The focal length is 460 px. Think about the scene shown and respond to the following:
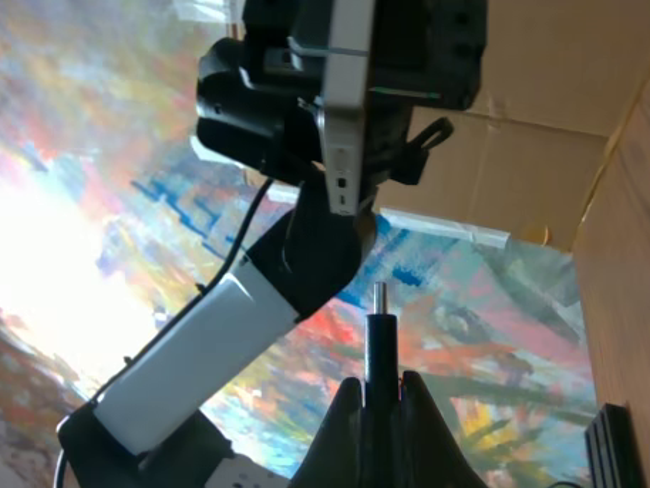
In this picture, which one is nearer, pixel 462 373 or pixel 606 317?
pixel 606 317

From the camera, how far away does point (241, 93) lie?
26.7 cm

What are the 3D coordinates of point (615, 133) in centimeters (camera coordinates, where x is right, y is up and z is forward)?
(41.2, 15.8, 61.3)

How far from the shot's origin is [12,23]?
86.6cm

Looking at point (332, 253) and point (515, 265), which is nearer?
point (332, 253)

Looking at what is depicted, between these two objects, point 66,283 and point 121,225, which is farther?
point 66,283

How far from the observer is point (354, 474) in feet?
0.205

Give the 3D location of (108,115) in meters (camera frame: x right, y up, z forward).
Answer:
(-0.407, 0.243, 0.915)

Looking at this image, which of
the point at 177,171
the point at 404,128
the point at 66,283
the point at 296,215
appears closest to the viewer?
the point at 404,128

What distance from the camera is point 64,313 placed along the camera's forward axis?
1.428 meters

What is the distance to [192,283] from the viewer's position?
3.785ft

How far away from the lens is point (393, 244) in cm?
89.4

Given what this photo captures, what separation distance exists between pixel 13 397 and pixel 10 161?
4.375 ft

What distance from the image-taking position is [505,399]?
106.9cm

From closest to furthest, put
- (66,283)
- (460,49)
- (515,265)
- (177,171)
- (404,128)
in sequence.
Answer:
(460,49) < (404,128) < (515,265) < (177,171) < (66,283)

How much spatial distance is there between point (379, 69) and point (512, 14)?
521 millimetres

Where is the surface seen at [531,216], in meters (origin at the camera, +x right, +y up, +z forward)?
(0.344, 0.045, 0.738)

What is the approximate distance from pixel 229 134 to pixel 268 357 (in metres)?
1.069

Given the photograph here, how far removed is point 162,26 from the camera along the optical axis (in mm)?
757

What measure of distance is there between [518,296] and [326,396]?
65.5 cm

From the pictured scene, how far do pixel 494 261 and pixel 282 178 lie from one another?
655 mm

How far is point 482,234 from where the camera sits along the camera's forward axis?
0.801m

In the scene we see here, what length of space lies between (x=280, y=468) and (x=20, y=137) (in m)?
1.307
